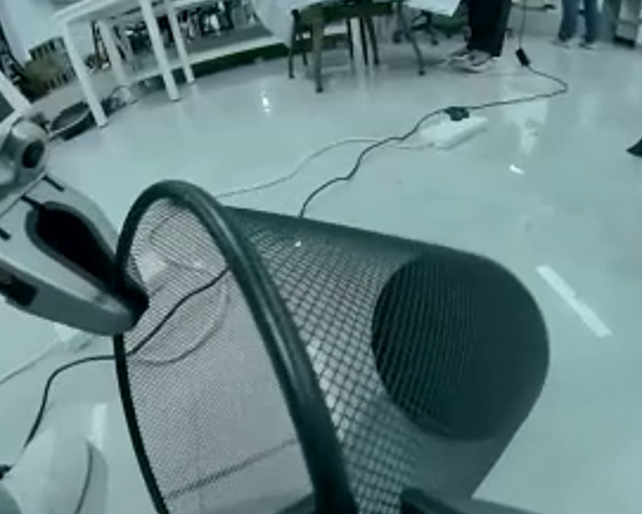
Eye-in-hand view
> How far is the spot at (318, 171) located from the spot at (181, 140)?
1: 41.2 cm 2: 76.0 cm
2: 76.0 cm
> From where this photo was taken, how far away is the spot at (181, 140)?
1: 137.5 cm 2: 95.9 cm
1: 137.5 cm
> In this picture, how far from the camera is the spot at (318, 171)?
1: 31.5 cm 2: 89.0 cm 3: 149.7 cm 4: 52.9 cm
2: 89.0 cm
